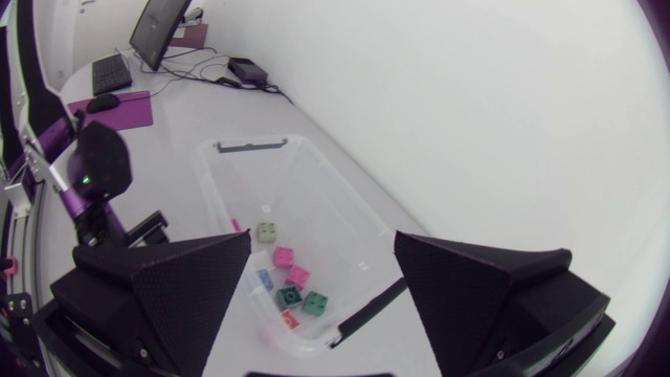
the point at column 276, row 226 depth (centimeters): 45
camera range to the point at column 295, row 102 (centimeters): 95
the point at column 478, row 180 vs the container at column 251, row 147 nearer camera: container at column 251, row 147
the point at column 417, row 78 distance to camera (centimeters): 58
